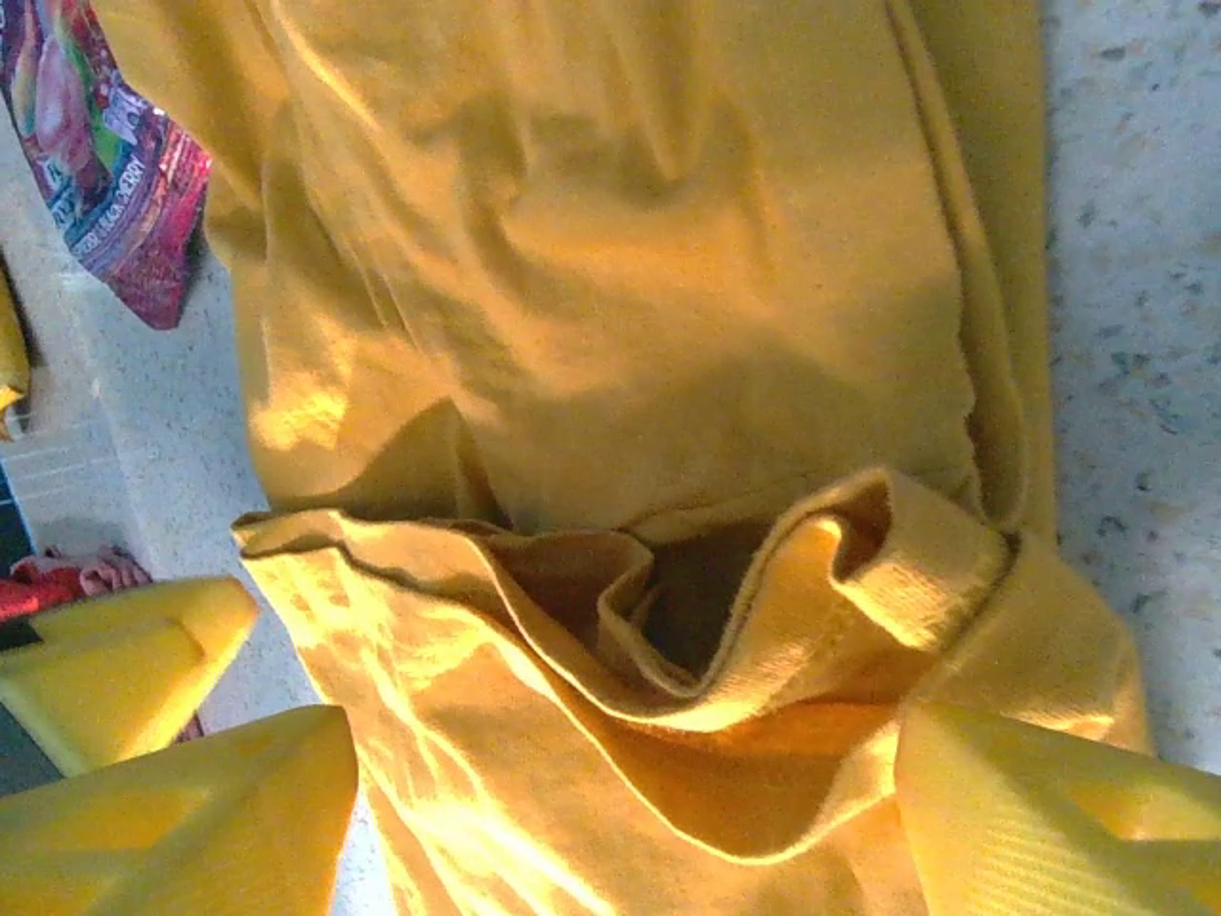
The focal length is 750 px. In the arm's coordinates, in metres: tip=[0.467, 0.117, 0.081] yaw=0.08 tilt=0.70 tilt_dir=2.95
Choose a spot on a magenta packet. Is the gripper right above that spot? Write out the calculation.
Magenta packet: pixel (96, 155)
Where the gripper would land: (710, 675)
Offset right in the picture ≈ -0.254 m
Offset up in the picture ≈ 0.092 m
Picture right, in the arm's axes = (cos(yaw), sin(yaw)) = (cos(0.08), sin(0.08)) = (0.997, 0.080)
Picture up, in the arm's axes = (-sin(yaw), cos(yaw)) = (-0.080, 0.997)
Move = offset right × picture right + offset up × picture up = -0.254 × (0.997, 0.080) + 0.092 × (-0.080, 0.997) = (-0.261, 0.071) m
Goal = tip + move = (0.467, 0.117) + (-0.261, 0.071) = (0.206, 0.188) m
Length of the move = √((-0.261)² + 0.071²) = 0.270 m
Lined up (within 0.02 m)? 0.270 ≥ 0.02, so no
